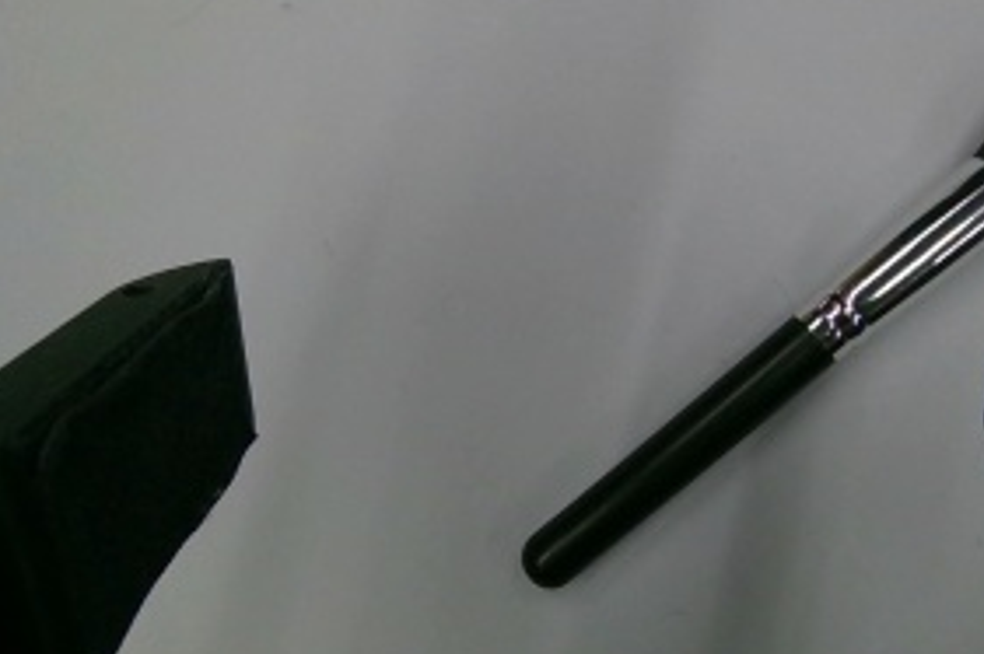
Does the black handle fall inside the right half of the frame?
yes
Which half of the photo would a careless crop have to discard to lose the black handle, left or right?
right
